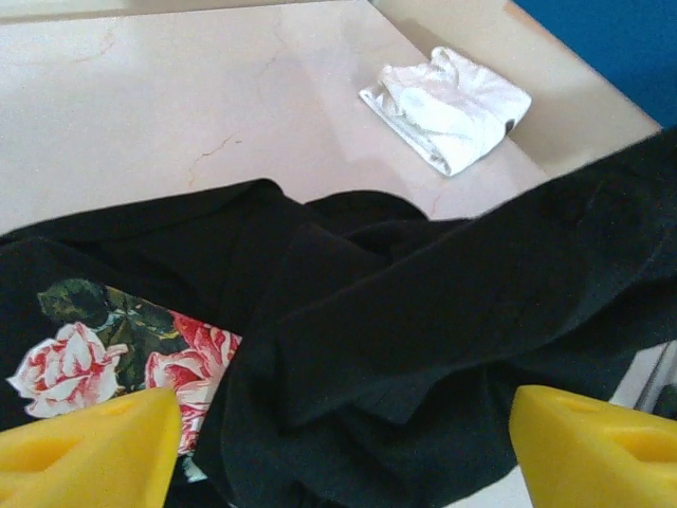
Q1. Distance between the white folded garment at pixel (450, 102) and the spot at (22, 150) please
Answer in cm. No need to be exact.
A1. 46

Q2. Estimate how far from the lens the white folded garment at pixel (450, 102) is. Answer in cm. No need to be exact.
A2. 53

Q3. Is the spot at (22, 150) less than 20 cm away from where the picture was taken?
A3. No.

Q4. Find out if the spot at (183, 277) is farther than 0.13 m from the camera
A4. Yes.

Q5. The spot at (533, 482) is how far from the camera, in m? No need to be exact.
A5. 0.09

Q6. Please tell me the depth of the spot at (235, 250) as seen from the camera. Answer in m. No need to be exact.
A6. 0.36

